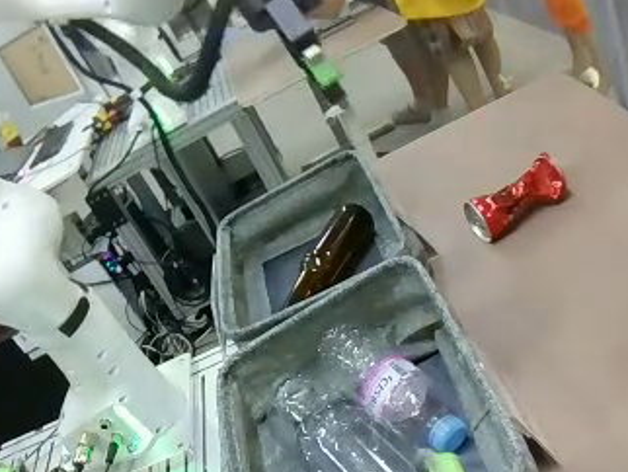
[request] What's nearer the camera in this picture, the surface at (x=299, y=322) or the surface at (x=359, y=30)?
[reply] surface at (x=299, y=322)
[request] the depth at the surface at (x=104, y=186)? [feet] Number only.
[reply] 6.9
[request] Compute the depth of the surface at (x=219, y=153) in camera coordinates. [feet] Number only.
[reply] 8.8
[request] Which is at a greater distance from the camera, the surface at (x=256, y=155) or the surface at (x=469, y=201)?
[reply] surface at (x=256, y=155)
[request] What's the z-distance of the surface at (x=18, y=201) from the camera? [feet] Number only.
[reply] 2.8
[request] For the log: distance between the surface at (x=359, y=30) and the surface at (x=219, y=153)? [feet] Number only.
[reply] 2.5
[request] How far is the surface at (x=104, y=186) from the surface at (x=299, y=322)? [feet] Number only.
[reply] 5.3
